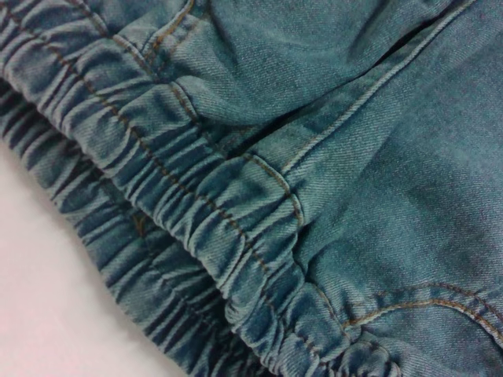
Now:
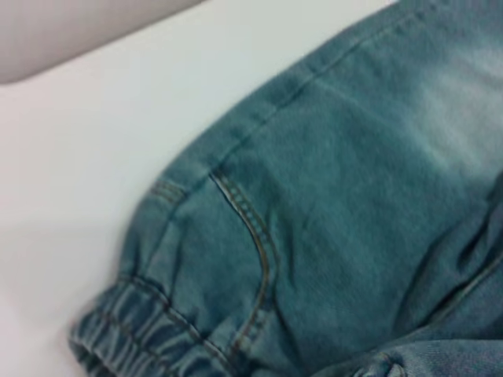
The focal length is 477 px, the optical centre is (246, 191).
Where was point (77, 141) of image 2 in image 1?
out of view
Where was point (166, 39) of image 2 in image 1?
out of view
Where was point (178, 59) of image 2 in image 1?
out of view
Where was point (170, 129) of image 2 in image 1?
out of view
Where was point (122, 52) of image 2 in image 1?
out of view
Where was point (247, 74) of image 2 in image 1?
out of view
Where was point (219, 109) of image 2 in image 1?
out of view
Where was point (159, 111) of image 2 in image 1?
out of view
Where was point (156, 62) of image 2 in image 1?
out of view
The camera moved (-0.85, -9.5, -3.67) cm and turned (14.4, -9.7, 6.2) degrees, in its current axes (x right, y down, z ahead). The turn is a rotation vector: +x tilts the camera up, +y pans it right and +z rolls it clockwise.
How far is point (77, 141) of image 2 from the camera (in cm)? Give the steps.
In image 1: out of view, so can't triangulate
Depth by eye ≈ 29.1 cm
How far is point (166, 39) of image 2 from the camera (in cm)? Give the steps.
In image 1: out of view, so can't triangulate
Depth by eye ≈ 33.8 cm
